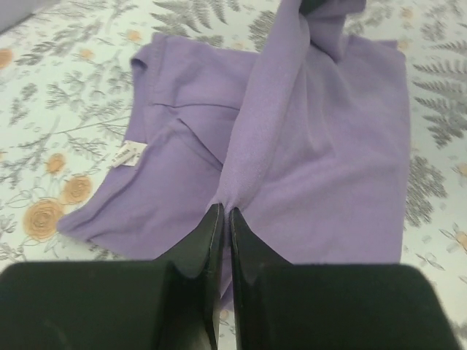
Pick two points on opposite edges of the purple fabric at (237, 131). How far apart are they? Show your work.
Actual span ≈ 26.3 cm
Endpoints: (127, 131), (408, 131)
Span in pixels = 408 - 127 = 281 px
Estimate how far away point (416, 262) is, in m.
0.229
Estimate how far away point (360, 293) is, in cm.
3.1
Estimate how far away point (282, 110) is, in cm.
16.4
